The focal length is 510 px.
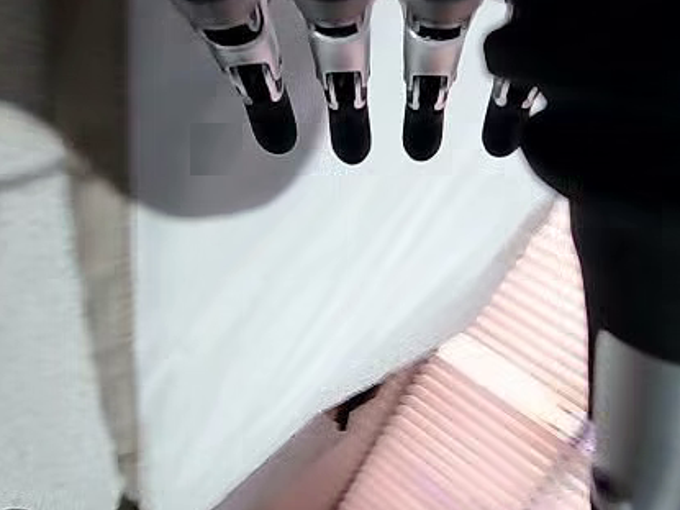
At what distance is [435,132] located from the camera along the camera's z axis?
197 millimetres

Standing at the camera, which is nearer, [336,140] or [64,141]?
[336,140]

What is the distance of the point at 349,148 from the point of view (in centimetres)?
19.5

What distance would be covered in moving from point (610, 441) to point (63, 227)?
29.3 centimetres

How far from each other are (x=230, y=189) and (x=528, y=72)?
0.932 feet

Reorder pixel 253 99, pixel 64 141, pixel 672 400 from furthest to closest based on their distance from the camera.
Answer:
pixel 64 141 → pixel 253 99 → pixel 672 400

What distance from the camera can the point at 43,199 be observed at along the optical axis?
27.7 cm

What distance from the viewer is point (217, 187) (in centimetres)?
32.2

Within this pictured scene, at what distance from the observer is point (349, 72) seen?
0.168 metres

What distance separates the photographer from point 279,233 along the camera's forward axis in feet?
1.285

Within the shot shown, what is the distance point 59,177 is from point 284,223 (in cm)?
15.4

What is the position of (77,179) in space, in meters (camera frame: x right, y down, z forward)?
(-0.139, -0.039, 0.281)

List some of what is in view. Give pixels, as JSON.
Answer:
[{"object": "duvet", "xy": [299, 305]}]

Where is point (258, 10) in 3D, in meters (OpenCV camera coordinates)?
(-0.018, -0.053, 0.116)

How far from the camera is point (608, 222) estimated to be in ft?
0.196

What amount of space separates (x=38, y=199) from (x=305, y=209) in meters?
0.179

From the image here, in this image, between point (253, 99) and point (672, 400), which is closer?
point (672, 400)

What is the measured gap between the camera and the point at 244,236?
0.366m
